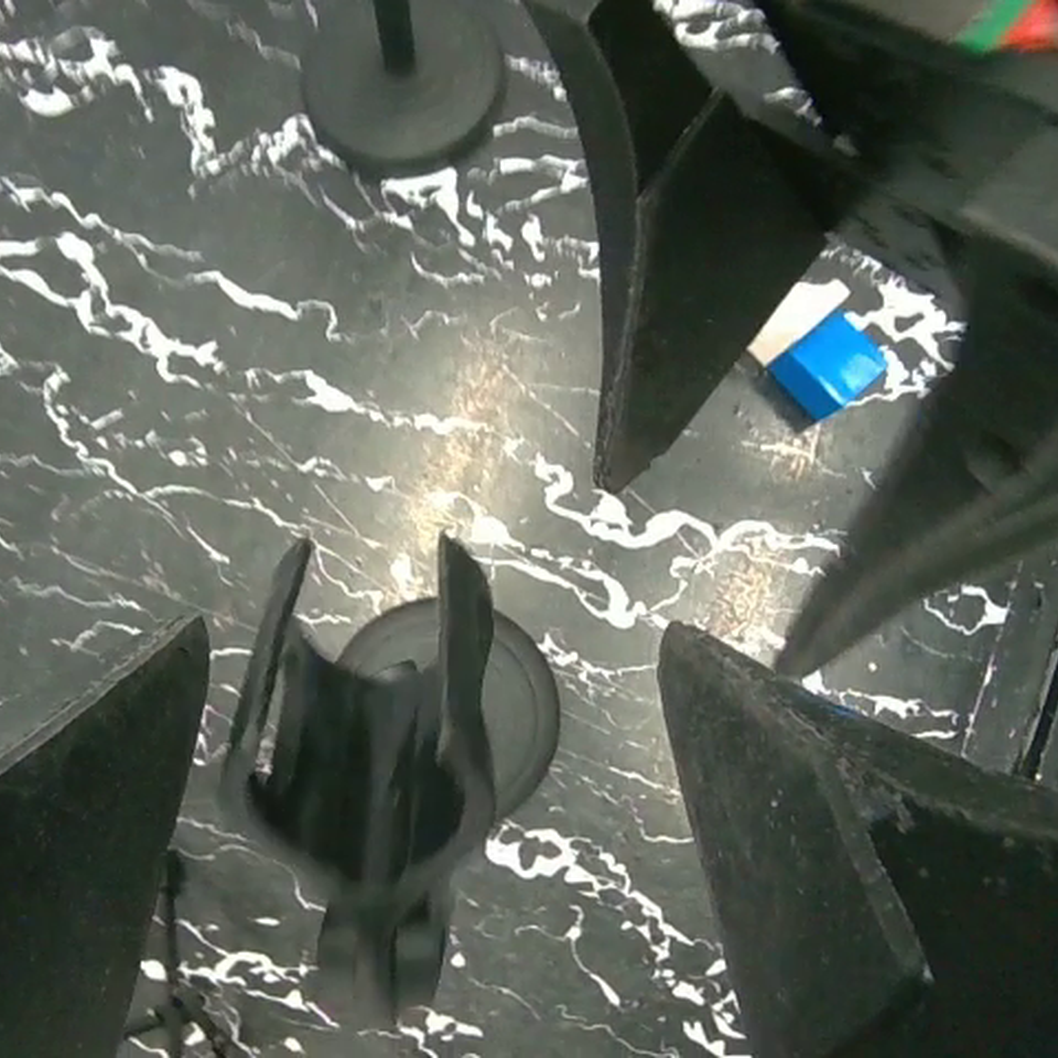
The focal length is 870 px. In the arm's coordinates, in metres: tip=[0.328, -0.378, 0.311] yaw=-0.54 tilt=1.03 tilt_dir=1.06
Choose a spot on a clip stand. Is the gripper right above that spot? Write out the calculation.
Clip stand: at (386, 821)
Where the gripper would land: (463, 660)
Error right in the image ≈ -0.005 m
Error up in the image ≈ -0.028 m
Image right, in the arm's axes = (cos(yaw), sin(yaw)) = (cos(-0.54), sin(-0.54)) = (0.858, -0.514)
Image up, in the arm's axes = (-sin(yaw), cos(yaw)) = (0.514, 0.858)
Move = error right × image right + error up × image up = -0.005 × (0.858, -0.514) + (-0.028) × (0.514, 0.858) = (-0.019, -0.021) m
Goal = tip + move = (0.328, -0.378) + (-0.019, -0.021) = (0.309, -0.399) m
Distance to move = √((-0.019)² + (-0.021)²) = 0.028 m
Lined up (within 0.02 m)? 0.028 ≥ 0.02, so no
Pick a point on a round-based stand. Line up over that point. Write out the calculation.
Round-based stand: at (402, 76)
Where the gripper would land: (463, 660)
Error right in the image ≈ -0.032 m
Error up in the image ≈ 0.303 m
Image right, in the arm's axes = (cos(yaw), sin(yaw)) = (cos(-0.54), sin(-0.54)) = (0.858, -0.514)
Image up, in the arm's axes = (-sin(yaw), cos(yaw)) = (0.514, 0.858)
Move = error right × image right + error up × image up = -0.032 × (0.858, -0.514) + 0.303 × (0.514, 0.858) = (0.128, 0.276) m
Goal = tip + move = (0.328, -0.378) + (0.128, 0.276) = (0.456, -0.102) m
Distance to move = √(0.128² + 0.276²) = 0.304 m
Lined up before moving (within 0.02 m)? 0.304 ≥ 0.02, so no
